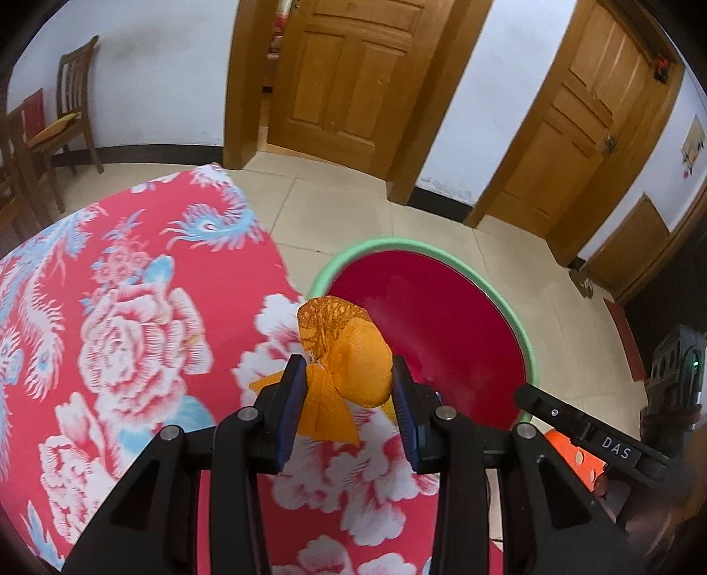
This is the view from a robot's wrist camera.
What's the distance from my viewpoint to the red floral cloth near (132, 332) in cm? Answer: 14.8 cm
Estimate the distance from the camera to the bin near (526, 350). (Unit: cm) Answer: 24.8 cm
Am I right that the crumpled orange wrapper near (349, 358) is closer to the camera than the spot at pixel (357, 93), or not? Answer: yep
hey which is further back, the spot at pixel (313, 338) or the spot at pixel (321, 67) Answer: the spot at pixel (321, 67)
I'd like the distance from the camera to the spot at pixel (213, 224). (Unit: cm) Answer: 22.8 cm
Give the 3D distance separating the red floral cloth near (132, 332) and the bin near (526, 350). (Unit: cm) Answer: 36.4 cm
The spot at pixel (501, 280) or the spot at pixel (395, 462), which one's closer? Answer: the spot at pixel (395, 462)
